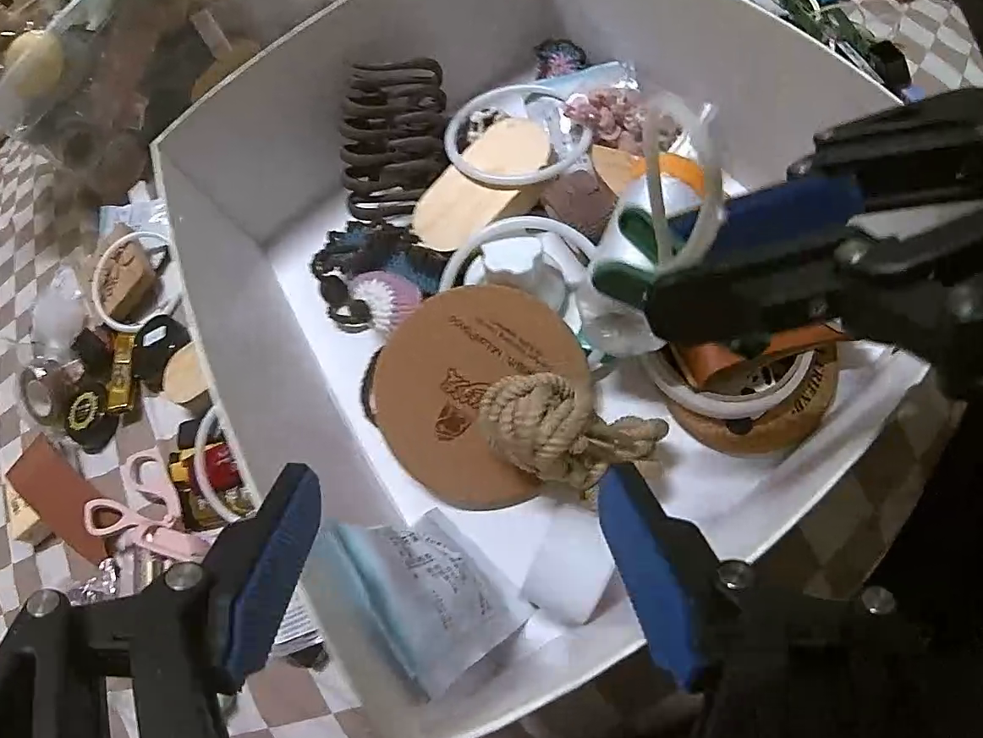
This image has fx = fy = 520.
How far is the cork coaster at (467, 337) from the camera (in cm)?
23.4
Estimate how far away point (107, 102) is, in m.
0.359
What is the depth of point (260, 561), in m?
0.082
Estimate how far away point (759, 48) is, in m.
0.176
